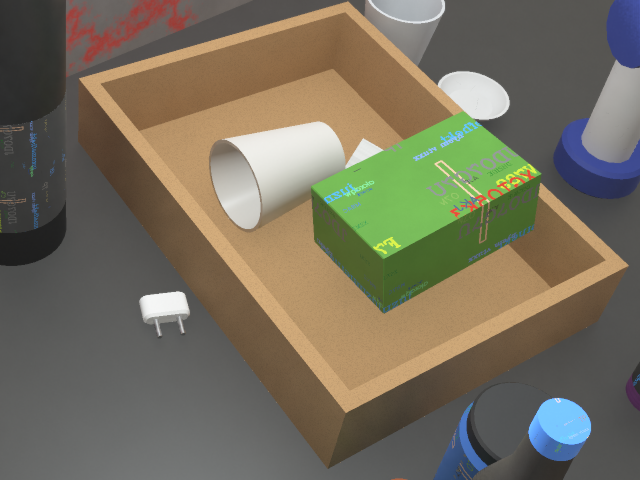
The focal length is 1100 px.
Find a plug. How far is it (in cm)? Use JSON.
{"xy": [165, 310], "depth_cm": 88.5}
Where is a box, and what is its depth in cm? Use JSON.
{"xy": [424, 209], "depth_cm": 86.6}
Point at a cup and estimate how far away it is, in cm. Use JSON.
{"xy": [274, 171], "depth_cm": 92.5}
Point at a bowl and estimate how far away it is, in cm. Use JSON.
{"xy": [476, 94], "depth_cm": 116.3}
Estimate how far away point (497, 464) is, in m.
0.657
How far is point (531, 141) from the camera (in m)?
1.131
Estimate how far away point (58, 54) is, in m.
0.785
